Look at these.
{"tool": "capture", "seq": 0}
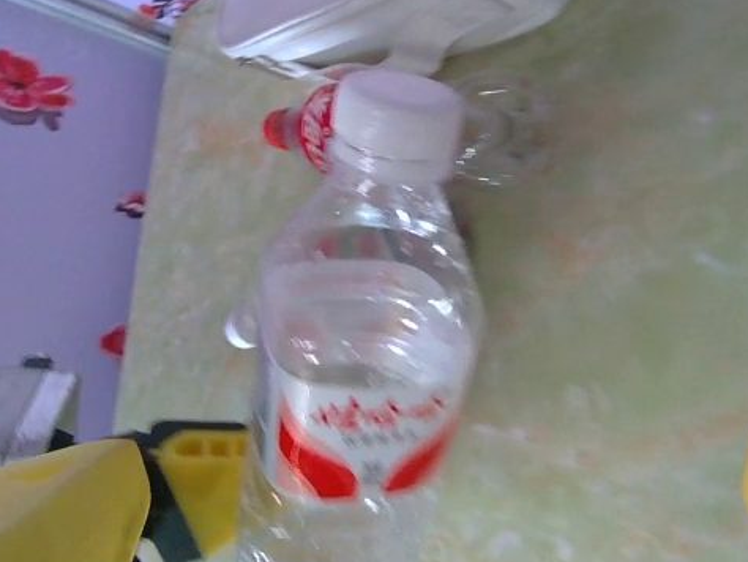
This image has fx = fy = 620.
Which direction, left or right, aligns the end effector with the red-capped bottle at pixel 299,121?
left
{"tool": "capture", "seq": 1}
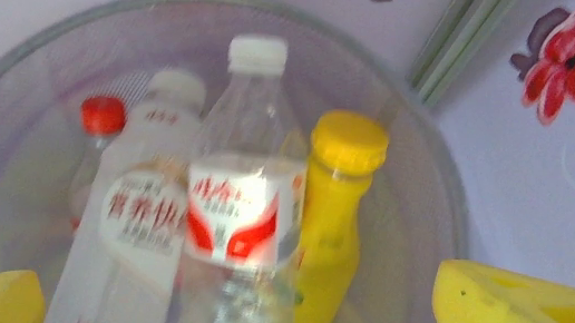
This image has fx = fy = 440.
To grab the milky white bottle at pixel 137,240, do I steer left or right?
left
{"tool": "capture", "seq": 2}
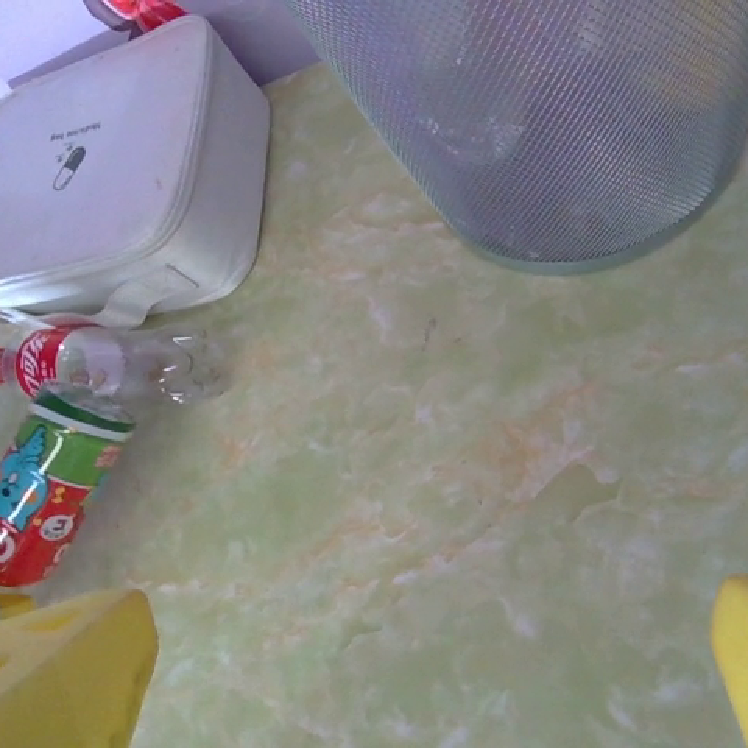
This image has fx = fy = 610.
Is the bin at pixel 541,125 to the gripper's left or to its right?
right
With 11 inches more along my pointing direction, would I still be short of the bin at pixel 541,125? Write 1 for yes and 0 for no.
0
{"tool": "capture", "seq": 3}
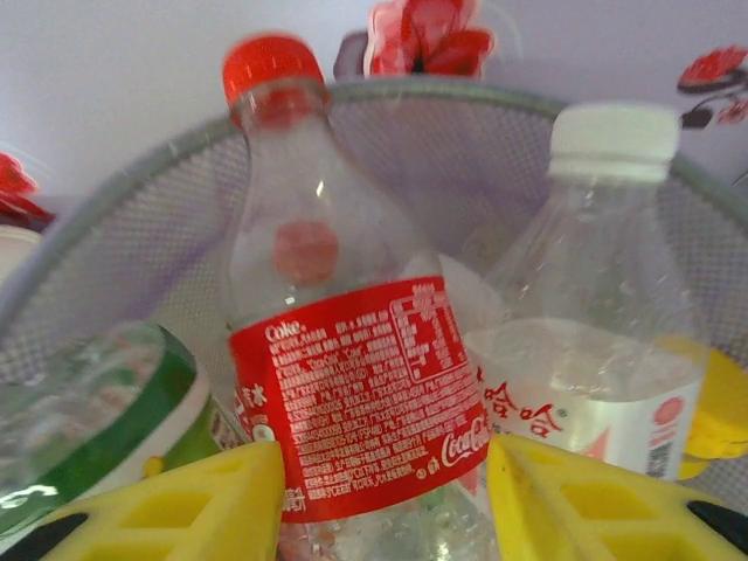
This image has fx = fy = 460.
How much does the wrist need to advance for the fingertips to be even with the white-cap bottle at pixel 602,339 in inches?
1.4 inches
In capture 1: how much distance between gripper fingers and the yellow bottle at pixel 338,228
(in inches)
6.9 inches
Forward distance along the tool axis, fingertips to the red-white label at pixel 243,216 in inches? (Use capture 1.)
4.2 inches
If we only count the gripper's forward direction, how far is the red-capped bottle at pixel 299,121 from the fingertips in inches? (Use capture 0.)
12.4 inches
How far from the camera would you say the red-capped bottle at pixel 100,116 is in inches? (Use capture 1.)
11.5 inches
